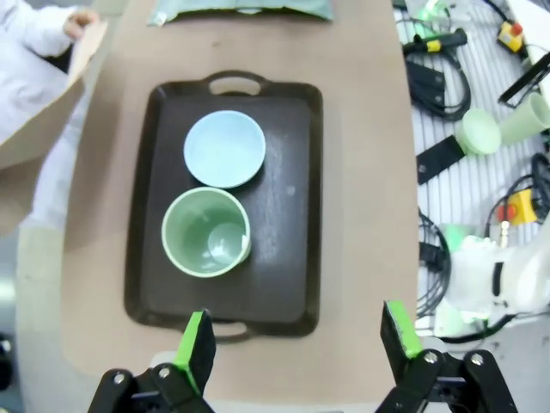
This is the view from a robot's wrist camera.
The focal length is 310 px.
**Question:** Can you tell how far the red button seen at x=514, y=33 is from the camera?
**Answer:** Close to 0.649 metres.

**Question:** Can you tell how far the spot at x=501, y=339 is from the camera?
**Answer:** Close to 1.239 metres.

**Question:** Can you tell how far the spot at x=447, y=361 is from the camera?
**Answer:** Close to 0.086 metres.

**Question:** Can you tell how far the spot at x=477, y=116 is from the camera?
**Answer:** Close to 0.602 metres.

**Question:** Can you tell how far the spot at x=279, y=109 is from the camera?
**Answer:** Close to 0.491 metres.

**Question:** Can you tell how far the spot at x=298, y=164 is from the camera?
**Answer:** Close to 0.473 metres.

